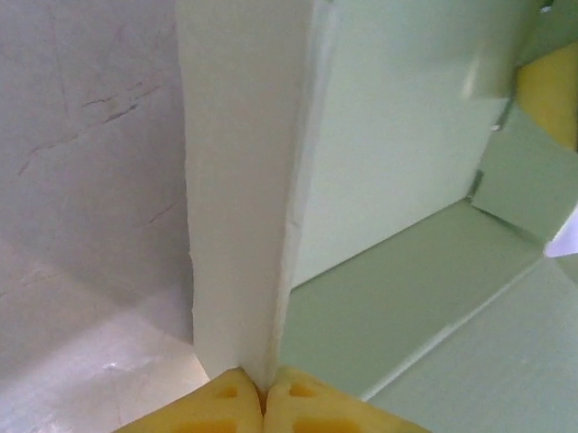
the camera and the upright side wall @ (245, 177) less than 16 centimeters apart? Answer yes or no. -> yes
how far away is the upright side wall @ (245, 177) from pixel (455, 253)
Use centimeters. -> Roughly 12.2 centimeters in a straight line.
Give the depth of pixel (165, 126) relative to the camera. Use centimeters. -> 11.3 centimeters.
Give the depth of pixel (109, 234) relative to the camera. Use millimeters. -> The depth is 105 millimeters.
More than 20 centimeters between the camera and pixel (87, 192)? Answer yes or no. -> no
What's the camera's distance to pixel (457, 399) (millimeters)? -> 123 millimeters, roughly.
